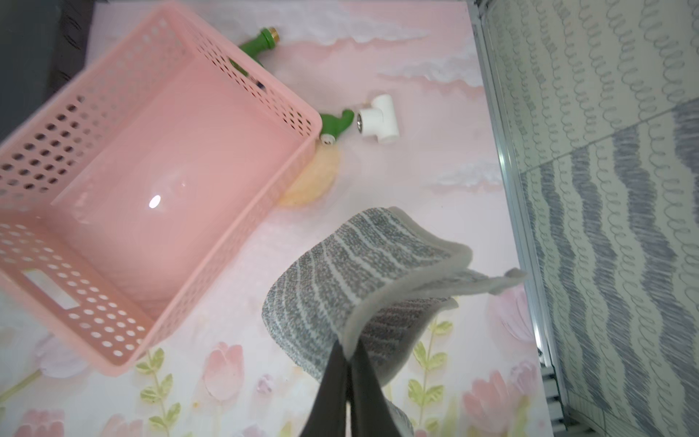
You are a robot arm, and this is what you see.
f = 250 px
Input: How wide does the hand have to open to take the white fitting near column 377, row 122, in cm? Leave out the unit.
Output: 5.9
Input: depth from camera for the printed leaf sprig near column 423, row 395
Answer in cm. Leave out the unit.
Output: 35.0
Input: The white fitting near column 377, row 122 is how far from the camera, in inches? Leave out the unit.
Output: 14.9
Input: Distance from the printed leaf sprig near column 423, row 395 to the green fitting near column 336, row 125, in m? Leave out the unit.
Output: 0.395
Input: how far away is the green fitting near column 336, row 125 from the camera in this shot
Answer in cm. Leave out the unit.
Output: 38.6
